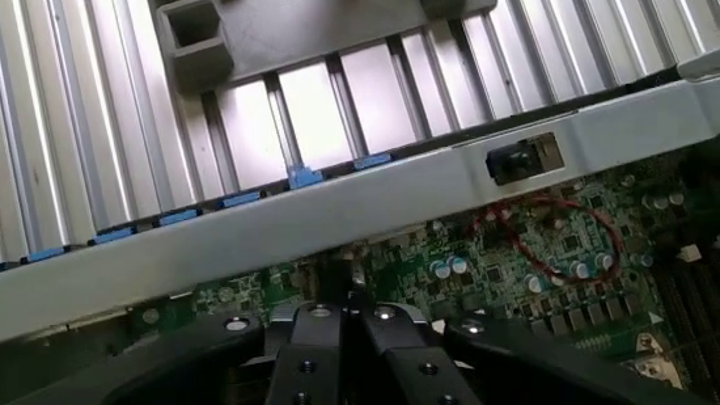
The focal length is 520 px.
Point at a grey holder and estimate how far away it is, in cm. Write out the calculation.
Location: (191, 38)
Endpoints: (167, 54), (225, 35)
Apparent size = √((225 − 167)² + (54 − 35)²) = 61 px
Actual size ≈ 3.2 cm
Depth = focal length × actual size / apparent size = 520 × 3.2 / 61 = 27.3 cm
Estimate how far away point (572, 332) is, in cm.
26.8
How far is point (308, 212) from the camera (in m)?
0.13
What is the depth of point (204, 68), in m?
0.29
